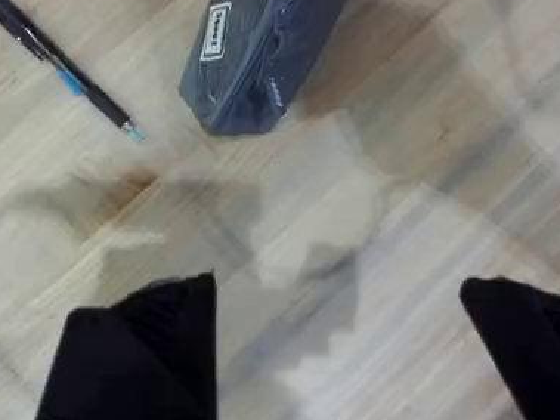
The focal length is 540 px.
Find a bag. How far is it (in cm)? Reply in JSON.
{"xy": [272, 14], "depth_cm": 31.0}
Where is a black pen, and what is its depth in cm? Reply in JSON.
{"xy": [25, 33], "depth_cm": 37.2}
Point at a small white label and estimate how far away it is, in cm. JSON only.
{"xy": [213, 45], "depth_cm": 35.5}
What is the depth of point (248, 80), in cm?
32.9
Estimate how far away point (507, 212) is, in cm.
43.8
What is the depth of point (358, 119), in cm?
41.8
